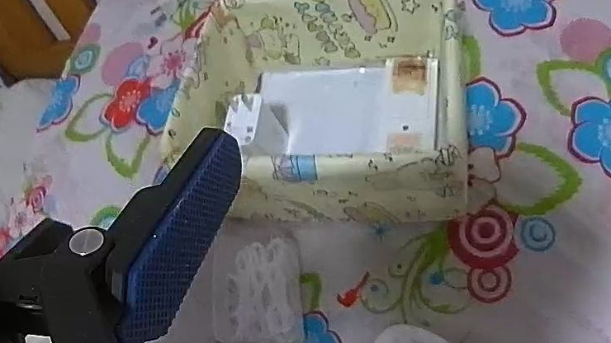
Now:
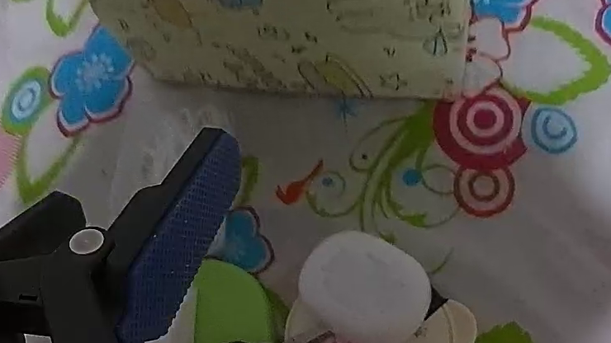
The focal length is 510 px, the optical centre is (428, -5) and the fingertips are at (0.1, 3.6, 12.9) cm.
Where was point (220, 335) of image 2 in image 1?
out of view
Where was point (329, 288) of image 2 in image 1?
out of view
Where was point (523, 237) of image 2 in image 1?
[520, 314]
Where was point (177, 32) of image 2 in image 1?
[248, 193]
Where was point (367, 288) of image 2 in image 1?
out of view
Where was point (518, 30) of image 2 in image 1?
[506, 156]
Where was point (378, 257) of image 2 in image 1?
[418, 340]
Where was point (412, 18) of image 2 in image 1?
[426, 180]
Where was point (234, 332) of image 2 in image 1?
out of view
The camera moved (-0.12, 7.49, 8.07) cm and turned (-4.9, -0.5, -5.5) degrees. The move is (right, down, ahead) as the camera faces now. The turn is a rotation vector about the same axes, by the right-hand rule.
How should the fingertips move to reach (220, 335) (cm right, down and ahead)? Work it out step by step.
In image 1: out of view, so can't triangulate
Depth ≈ 17.8 cm
Right of the camera ≈ -9.3 cm
Down from the camera ≈ 15.4 cm
Offset = (right, down, depth) - fingertips = (-9.3, 15.4, 17.8) - (0.1, 3.6, 12.9) = (-9.4, 11.8, 4.9) cm
Between the fingers? no
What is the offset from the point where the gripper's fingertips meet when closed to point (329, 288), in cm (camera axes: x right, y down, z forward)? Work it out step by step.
In image 1: out of view, so can't triangulate
Depth ≈ 17.8 cm
Right of the camera ≈ -4.0 cm
Down from the camera ≈ 11.8 cm
Offset = (right, down, depth) - fingertips = (-4.0, 11.8, 17.8) - (0.1, 3.6, 12.9) = (-4.1, 8.2, 4.9) cm
Between the fingers? no
